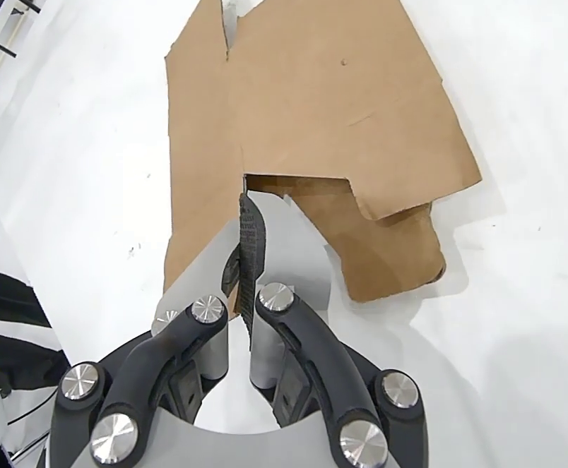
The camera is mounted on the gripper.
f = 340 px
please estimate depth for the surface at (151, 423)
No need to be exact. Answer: The camera is separated from the surface at (151, 423) by 6 cm.
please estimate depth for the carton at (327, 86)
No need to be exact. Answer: The camera is separated from the carton at (327, 86) by 16 cm.
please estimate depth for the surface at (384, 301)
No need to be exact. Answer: The camera is separated from the surface at (384, 301) by 13 cm.
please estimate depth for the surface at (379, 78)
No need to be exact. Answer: The camera is separated from the surface at (379, 78) by 15 cm.
